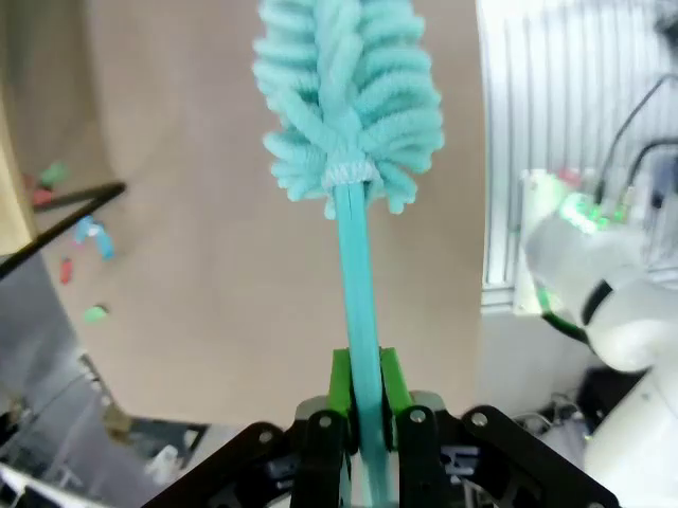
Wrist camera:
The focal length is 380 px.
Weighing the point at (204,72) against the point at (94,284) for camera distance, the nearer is the point at (204,72).
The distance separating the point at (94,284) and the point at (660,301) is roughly 26.7 in.
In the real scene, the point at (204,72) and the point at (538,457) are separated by 15.5 in, point to point.
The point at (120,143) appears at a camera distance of 14.5 in.
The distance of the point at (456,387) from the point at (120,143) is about 21.0 in.
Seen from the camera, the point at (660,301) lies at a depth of 11.2 in.
